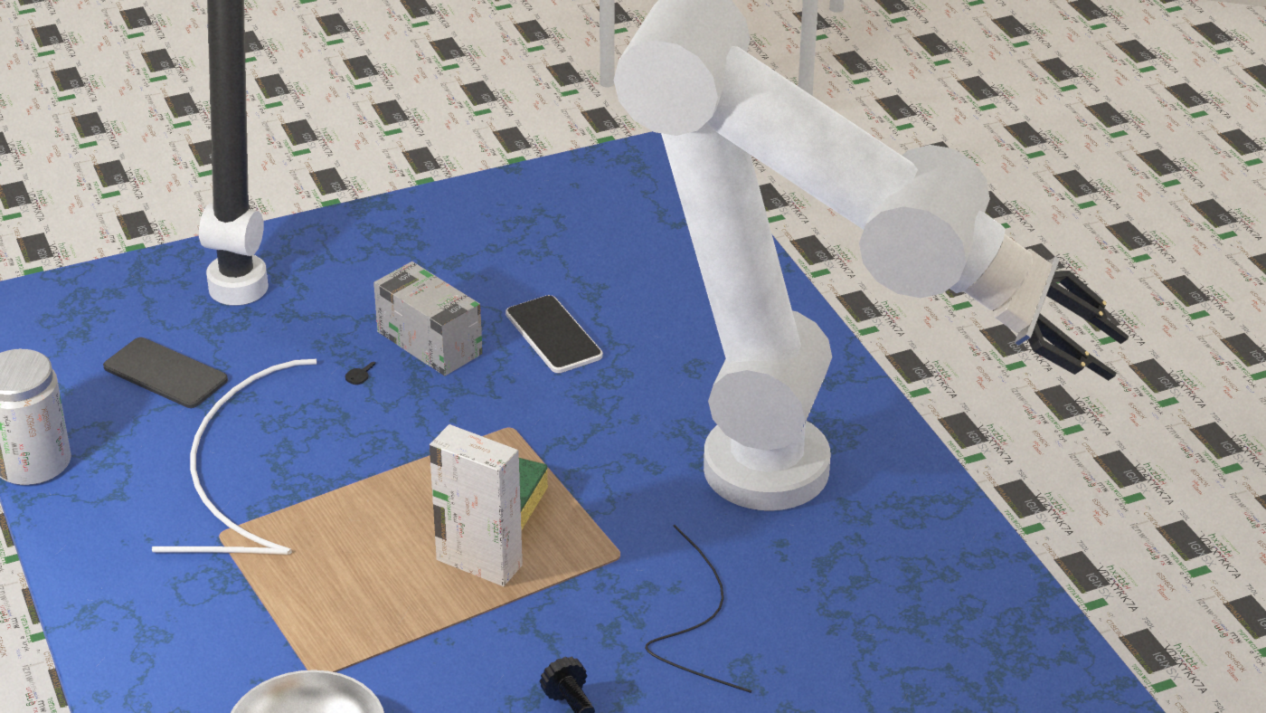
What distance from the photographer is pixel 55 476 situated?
273.9 cm

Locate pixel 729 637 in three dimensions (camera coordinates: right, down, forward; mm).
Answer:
(102, 297, 2541)

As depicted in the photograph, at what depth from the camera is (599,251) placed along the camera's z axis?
121.78 inches

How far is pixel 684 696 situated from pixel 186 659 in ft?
1.71

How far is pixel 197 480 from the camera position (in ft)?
8.94

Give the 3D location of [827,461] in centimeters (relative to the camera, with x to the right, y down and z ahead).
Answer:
(22.0, 11.9, 271.8)

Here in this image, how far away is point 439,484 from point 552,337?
426mm

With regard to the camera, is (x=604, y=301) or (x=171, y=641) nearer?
(x=171, y=641)

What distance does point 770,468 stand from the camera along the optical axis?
8.846 feet

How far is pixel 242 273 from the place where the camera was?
2.99 m

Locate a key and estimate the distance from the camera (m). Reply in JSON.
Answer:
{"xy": [358, 375], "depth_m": 2.885}

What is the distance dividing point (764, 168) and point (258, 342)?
63.05 inches

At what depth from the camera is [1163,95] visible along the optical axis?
454.9 centimetres

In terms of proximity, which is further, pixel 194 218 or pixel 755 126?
pixel 194 218

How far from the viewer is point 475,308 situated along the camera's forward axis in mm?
2874

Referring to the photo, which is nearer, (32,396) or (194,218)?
(32,396)

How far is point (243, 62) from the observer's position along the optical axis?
112.54 inches

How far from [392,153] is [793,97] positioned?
6.723ft
